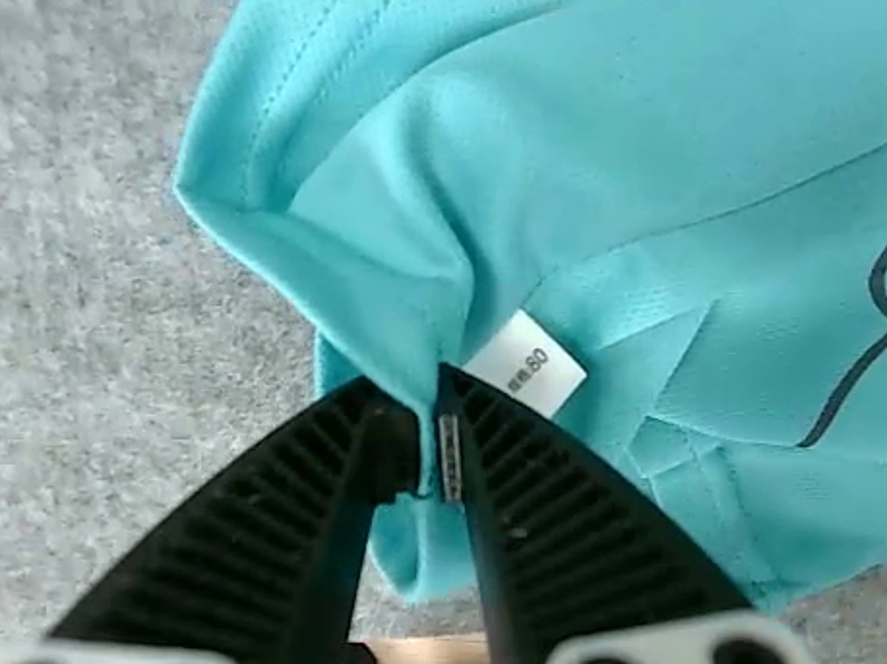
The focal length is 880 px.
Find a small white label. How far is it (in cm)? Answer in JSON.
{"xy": [529, 372], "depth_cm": 15.9}
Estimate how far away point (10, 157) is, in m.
0.161
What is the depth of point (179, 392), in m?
0.186
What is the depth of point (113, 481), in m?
0.197
